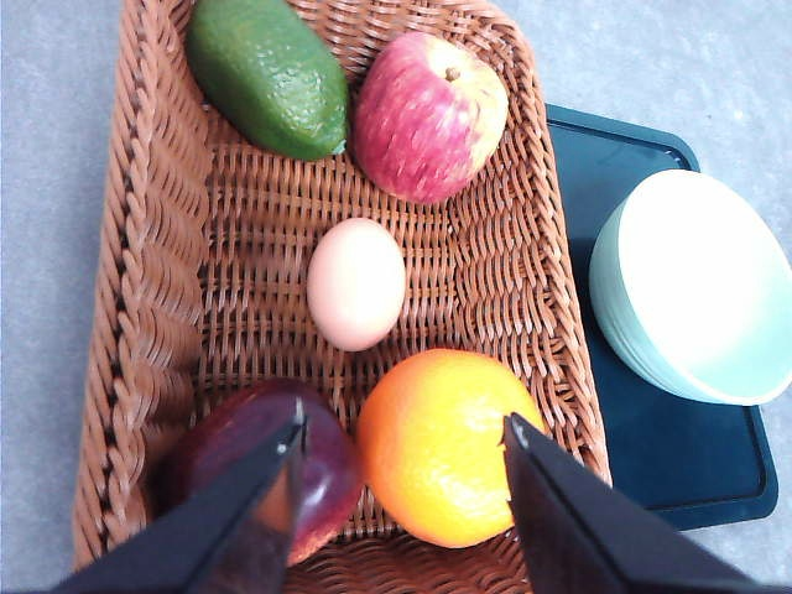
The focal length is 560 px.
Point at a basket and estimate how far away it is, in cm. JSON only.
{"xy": [215, 222], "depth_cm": 26.1}
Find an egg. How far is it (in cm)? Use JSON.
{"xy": [355, 269], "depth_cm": 23.9}
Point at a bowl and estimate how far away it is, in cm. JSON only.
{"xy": [691, 272], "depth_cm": 36.9}
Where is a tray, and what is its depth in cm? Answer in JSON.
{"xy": [694, 460], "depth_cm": 34.7}
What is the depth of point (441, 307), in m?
0.30
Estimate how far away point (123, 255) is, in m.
0.19
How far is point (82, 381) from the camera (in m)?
0.23
